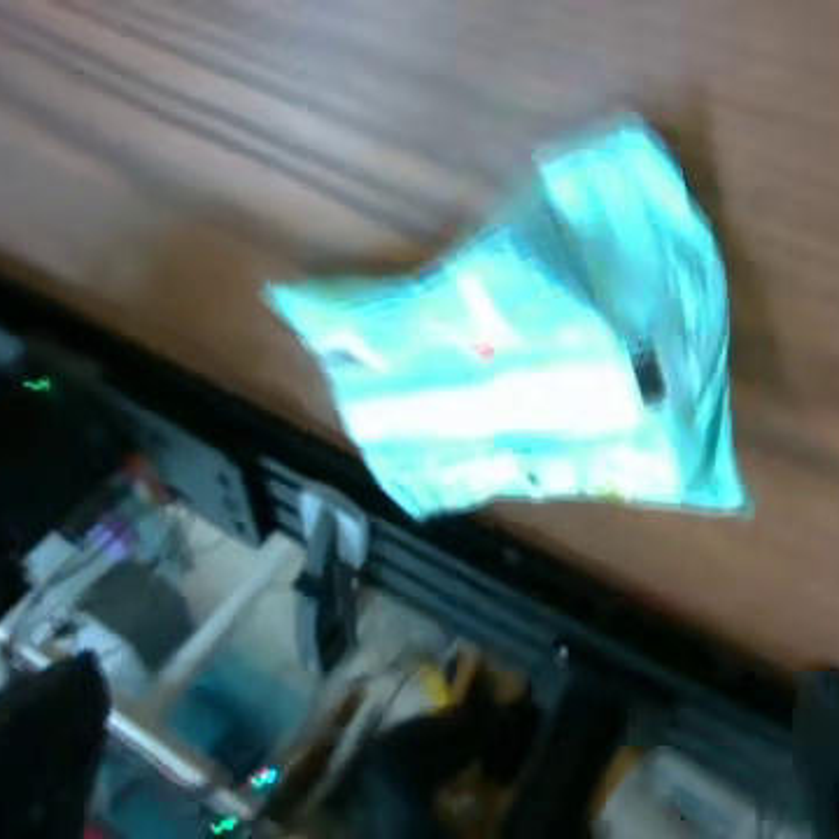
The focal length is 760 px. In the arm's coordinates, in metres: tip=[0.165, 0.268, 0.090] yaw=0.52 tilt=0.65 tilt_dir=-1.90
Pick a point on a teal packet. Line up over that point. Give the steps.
Teal packet: pixel (527, 362)
Spot straight below the gripper: (657, 342)
Offset right in the picture ≈ -0.024 m
Offset up in the picture ≈ -0.015 m
Picture right, in the arm's axes = (cos(yaw), sin(yaw)) = (cos(0.52), sin(0.52)) = (0.868, 0.497)
Picture up, in the arm's axes = (-sin(yaw), cos(yaw)) = (-0.497, 0.868)
Move = offset right * picture right + offset up * picture up = -0.024 * (0.868, 0.497) + (-0.015) * (-0.497, 0.868) = (-0.013, -0.025) m
New position = tip + move = (0.165, 0.268) + (-0.013, -0.025) = (0.152, 0.243) m
Length of the move = sqrt((-0.013)^2 + (-0.025)^2) = 0.028 m
Lined up before moving (within 0.02 m)? 0.028 >= 0.02, so no
